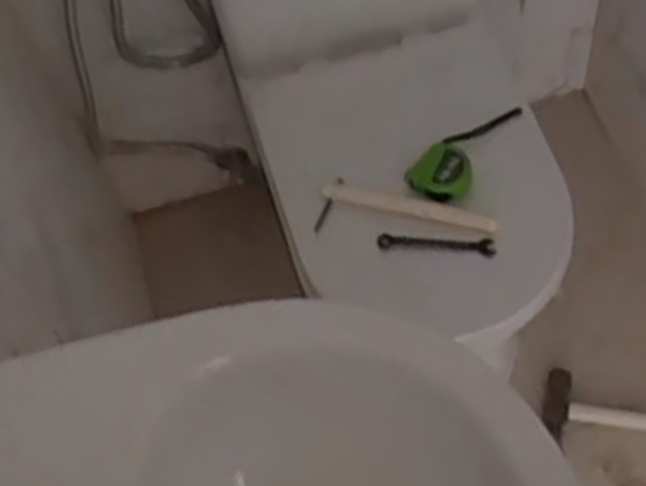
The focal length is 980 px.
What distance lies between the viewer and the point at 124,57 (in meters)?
1.588

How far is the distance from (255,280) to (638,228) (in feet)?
2.351

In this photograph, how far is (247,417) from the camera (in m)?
0.636

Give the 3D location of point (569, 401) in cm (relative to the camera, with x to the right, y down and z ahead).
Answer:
(39.6, 25.4, 152.6)

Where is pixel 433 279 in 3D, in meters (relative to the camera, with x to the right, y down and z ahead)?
(0.137, 0.045, 1.203)

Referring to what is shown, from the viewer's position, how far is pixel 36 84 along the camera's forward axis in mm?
1549

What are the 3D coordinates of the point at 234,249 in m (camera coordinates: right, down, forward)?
(-0.162, 0.014, 1.872)

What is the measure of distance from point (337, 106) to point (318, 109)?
0.121 feet

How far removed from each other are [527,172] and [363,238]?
0.724 ft

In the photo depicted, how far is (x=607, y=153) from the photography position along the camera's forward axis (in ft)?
5.766

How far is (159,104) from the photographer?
5.540ft

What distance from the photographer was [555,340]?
1.665m

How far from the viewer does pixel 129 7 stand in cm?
151.8

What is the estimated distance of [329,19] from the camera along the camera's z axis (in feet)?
4.668

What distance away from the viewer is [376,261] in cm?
121.0

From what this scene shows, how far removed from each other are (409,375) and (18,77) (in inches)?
42.15

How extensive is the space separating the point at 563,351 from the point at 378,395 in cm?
110.3

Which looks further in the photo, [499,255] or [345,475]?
[499,255]

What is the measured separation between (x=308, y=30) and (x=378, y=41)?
10.3 cm
